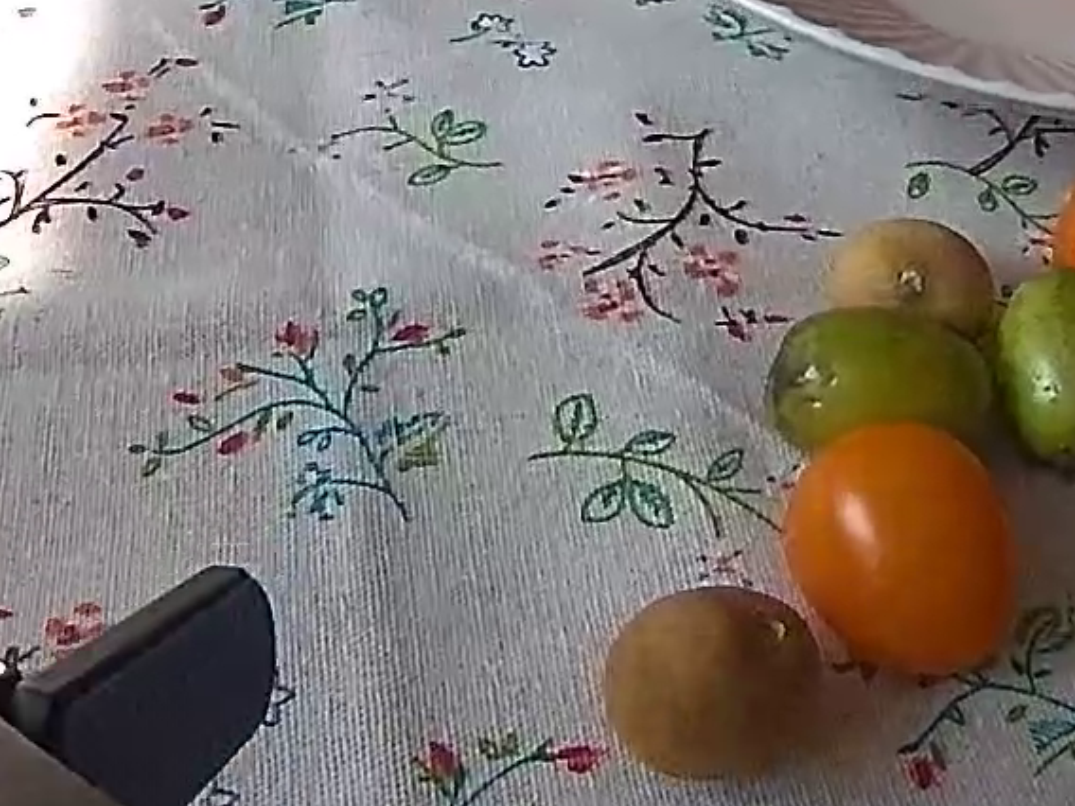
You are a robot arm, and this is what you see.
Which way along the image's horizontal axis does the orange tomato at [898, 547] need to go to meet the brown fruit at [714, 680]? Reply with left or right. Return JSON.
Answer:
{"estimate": "left"}
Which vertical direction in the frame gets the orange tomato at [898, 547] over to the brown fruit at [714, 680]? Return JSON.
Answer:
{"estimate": "down"}
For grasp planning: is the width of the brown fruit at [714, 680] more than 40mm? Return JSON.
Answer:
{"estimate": false}
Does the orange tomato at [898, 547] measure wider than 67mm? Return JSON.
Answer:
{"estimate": false}
